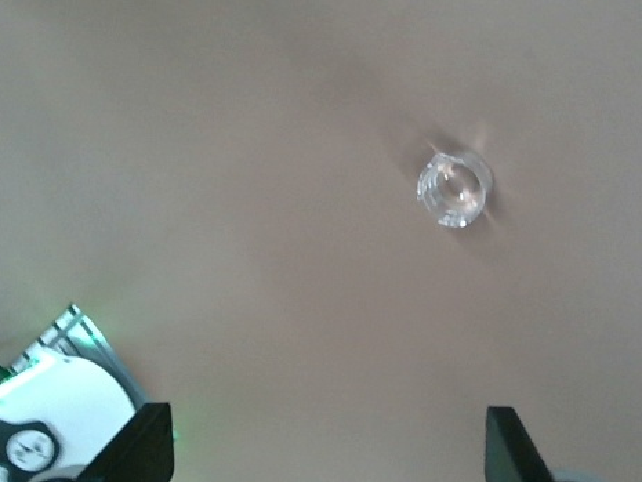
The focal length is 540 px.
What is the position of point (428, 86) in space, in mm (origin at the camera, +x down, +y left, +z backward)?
(-122, -84, -410)

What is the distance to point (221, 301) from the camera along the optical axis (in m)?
0.554

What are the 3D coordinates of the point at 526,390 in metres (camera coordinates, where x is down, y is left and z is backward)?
(0.127, -0.175, -0.444)

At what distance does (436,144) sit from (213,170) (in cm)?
21.7

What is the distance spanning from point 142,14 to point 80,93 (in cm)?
11.3

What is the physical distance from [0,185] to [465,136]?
0.534 metres

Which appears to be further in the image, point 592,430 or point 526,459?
point 592,430

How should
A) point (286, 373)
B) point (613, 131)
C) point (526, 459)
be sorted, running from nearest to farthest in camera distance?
1. point (526, 459)
2. point (613, 131)
3. point (286, 373)

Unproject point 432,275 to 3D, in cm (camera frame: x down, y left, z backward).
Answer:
(2.9, -9.6, -45.2)

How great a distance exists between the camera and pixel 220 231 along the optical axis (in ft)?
1.743

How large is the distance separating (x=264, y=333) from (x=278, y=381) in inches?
2.08

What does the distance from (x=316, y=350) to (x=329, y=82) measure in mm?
250

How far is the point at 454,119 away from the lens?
1.341ft

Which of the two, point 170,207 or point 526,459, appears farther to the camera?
point 170,207

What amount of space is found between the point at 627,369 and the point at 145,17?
518mm

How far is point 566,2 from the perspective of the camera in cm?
35.4

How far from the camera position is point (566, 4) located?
35.5cm

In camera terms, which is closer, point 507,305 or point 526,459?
point 526,459

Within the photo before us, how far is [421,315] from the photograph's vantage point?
1.529 feet

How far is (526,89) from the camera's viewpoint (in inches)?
14.98

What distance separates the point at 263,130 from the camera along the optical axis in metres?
0.482

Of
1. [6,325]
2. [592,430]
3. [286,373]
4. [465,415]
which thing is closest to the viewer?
[592,430]

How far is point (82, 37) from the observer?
1.763 feet
